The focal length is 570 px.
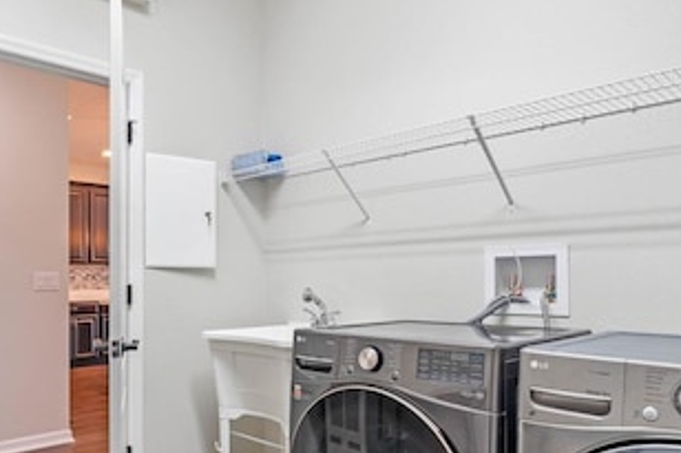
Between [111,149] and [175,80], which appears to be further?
[175,80]

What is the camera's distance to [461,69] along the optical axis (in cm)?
237

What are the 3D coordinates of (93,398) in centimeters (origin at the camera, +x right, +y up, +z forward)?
(-222, -155, 475)

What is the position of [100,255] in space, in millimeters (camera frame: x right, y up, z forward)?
(-2970, -354, 6652)

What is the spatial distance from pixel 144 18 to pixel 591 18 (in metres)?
1.74

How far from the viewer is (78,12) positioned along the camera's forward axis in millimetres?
2306

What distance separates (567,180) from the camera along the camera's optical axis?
2.10 meters

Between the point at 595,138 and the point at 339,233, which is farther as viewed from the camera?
the point at 339,233

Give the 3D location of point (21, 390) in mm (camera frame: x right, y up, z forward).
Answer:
(-2020, -1032, 3260)

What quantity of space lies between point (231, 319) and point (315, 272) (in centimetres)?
48

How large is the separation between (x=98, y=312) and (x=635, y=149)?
588 centimetres

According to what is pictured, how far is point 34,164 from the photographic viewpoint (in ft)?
11.3

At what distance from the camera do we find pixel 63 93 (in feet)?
11.8

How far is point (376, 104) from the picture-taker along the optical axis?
8.52 feet

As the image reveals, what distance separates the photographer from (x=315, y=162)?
2.76 meters

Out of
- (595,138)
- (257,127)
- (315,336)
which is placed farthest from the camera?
(257,127)

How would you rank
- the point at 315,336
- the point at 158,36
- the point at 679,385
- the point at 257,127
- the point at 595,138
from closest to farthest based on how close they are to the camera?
the point at 679,385 → the point at 315,336 → the point at 595,138 → the point at 158,36 → the point at 257,127

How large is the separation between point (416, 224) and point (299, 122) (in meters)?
0.84

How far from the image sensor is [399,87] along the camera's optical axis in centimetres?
254

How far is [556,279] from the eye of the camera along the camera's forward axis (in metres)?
2.08

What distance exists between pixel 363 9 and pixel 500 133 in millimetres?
914

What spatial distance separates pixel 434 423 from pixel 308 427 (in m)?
0.43

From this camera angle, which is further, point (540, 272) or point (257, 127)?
point (257, 127)
